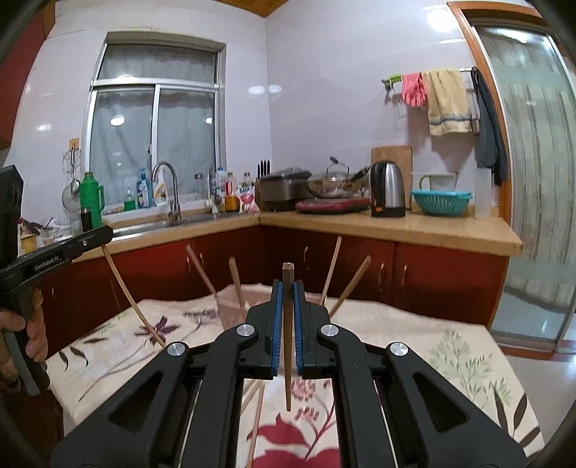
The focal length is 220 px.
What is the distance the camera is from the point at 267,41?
5.369 feet

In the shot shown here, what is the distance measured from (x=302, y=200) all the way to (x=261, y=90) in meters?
1.247

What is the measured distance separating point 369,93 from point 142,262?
1520 millimetres

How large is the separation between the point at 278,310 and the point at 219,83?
6.654 ft

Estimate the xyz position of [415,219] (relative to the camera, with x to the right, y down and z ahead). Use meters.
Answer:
(0.499, -0.050, 0.769)

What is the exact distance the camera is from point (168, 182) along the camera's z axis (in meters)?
1.372

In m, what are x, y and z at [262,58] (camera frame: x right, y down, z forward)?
(-0.251, -1.684, 1.662)

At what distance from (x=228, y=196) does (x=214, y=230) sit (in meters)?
0.517

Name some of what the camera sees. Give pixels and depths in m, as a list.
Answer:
- floral tablecloth (450, 360): 0.292 m

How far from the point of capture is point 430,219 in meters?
0.741

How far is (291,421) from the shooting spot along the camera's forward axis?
9.47 inches

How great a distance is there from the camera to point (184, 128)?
152.5 cm

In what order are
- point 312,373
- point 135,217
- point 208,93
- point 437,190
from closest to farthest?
point 312,373 < point 437,190 < point 135,217 < point 208,93

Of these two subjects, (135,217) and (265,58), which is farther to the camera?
(265,58)

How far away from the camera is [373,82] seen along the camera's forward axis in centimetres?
106.7

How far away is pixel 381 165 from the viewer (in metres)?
0.783

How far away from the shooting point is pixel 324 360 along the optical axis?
0.223 feet

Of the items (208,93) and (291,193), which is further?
(208,93)
